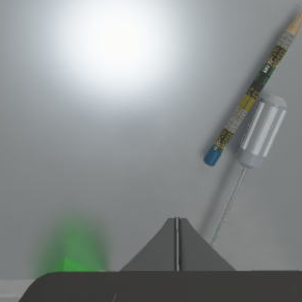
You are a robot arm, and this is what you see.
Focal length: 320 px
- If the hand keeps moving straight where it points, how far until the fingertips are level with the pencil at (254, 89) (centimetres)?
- around 4.5 centimetres
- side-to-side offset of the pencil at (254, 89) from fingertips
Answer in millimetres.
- 41 millimetres to the right
